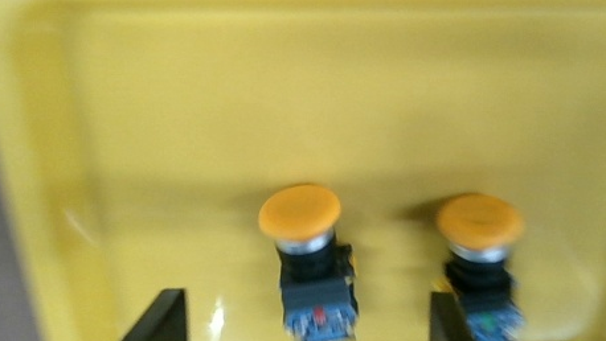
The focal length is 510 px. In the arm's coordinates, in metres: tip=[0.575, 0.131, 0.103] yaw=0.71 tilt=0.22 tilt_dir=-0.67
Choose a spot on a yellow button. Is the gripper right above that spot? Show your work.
Yellow button: pixel (298, 213)
Spot straight below the gripper: (315, 194)
Gap right in the image ≈ -0.009 m
Gap up in the image ≈ -0.006 m
Image right, in the arm's axes = (cos(yaw), sin(yaw)) = (cos(0.71), sin(0.71)) = (0.758, 0.652)
Image up, in the arm's axes = (-sin(yaw), cos(yaw)) = (-0.652, 0.758)
Move = gap right × image right + gap up × image up = -0.009 × (0.758, 0.652) + (-0.006) × (-0.652, 0.758) = (-0.003, -0.010) m
New position = tip + move = (0.575, 0.131) + (-0.003, -0.010) = (0.572, 0.121) m
Length of the move = √((-0.003)² + (-0.010)²) = 0.010 m
Lined up (within 0.02 m)? 0.010 < 0.02, so yes
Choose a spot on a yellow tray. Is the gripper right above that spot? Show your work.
Yellow tray: pixel (156, 91)
Spot straight below the gripper: (315, 194)
Gap right in the image ≈ -0.072 m
Gap up in the image ≈ 0.049 m
Image right, in the arm's axes = (cos(yaw), sin(yaw)) = (cos(0.71), sin(0.71)) = (0.758, 0.652)
Image up, in the arm's axes = (-sin(yaw), cos(yaw)) = (-0.652, 0.758)
Move = gap right × image right + gap up × image up = -0.072 × (0.758, 0.652) + 0.049 × (-0.652, 0.758) = (-0.087, -0.010) m
New position = tip + move = (0.575, 0.131) + (-0.087, -0.010) = (0.488, 0.121) m
Length of the move = √((-0.087)² + (-0.010)²) = 0.088 m
Lined up (within 0.02 m)? 0.088 ≥ 0.02, so no
